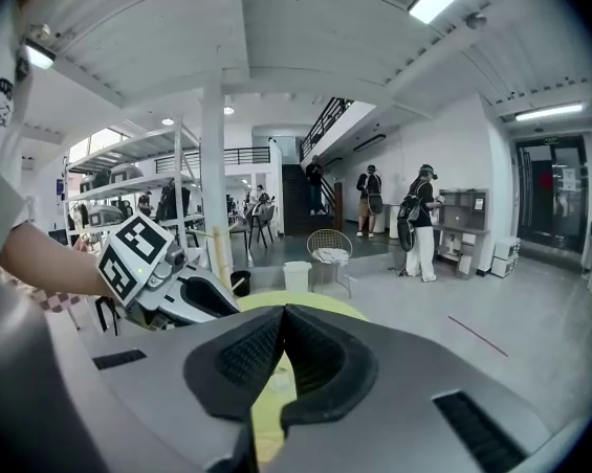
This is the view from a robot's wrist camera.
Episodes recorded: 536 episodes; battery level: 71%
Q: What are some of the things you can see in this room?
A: People, stairs, shelves, a chair, a white bin and a gripper
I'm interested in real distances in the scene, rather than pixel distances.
Q: From the spot at (265, 273), how far is the spot at (176, 187)? No need to be exact.
A: 1.5 meters
Q: distance the spot at (254, 211) and the white bin at pixel (297, 276)
No need to be exact.
A: 1.7 meters
Q: Which of these two is further from the camera: the white bin at pixel (297, 276), the spot at (176, 187)?
A: the white bin at pixel (297, 276)
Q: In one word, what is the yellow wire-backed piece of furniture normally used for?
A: Sitting
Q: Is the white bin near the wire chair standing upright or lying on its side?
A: The white bin is standing upright.
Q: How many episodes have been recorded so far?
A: So far, 536 episodes have been recorded.
